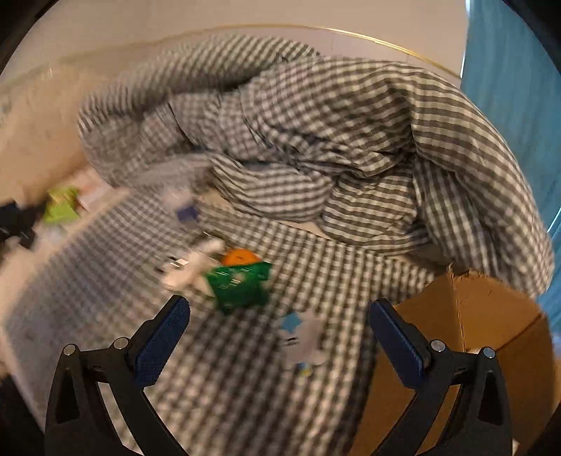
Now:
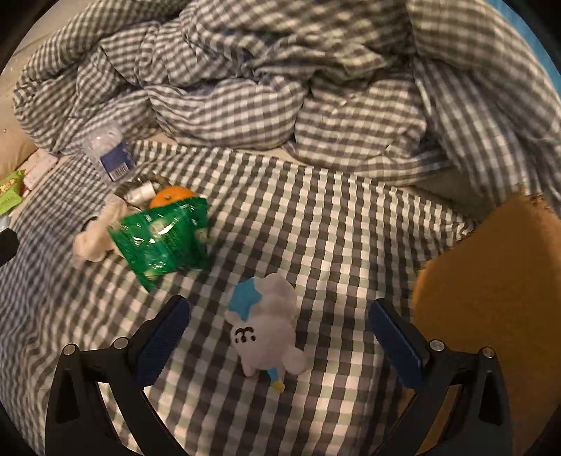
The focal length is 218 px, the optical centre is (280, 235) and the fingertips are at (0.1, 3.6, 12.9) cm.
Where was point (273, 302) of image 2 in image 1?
[309, 324]
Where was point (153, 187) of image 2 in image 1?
[220, 243]
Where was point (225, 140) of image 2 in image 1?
[274, 214]
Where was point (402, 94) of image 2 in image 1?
[402, 188]
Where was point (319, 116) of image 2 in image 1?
[342, 203]
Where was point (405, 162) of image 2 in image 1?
[400, 239]
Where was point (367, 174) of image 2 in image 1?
[372, 248]
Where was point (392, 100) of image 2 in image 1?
[394, 193]
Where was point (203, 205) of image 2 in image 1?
[267, 267]
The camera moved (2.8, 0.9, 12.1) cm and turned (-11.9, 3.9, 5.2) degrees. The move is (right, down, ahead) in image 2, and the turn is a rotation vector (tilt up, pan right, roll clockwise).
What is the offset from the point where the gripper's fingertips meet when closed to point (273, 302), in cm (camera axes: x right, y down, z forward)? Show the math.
Same point in image 1: (309, 324)
Lens distortion: too large to triangulate
Estimated depth ~ 12.9 cm
Right of the camera ~ -0.5 cm
Down from the camera ~ 4.1 cm
From the fingertips = (right, down, depth) - fingertips = (-0.5, 4.1, 12.9) - (0.1, 3.6, 12.9) = (-0.6, 0.5, 0.0) cm
Is that point where the fingertips would close? yes
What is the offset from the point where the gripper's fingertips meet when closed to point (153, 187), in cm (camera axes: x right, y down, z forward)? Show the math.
Same point in image 1: (220, 243)
Lens distortion: too large to triangulate
Estimated depth ~ 22.9 cm
Right of the camera ~ -15.5 cm
Down from the camera ~ -5.9 cm
From the fingertips = (right, down, depth) - fingertips = (-15.5, -5.9, 22.9) - (0.1, 3.6, 12.9) = (-15.6, -9.5, 10.0) cm
Is that point where the fingertips would close? no
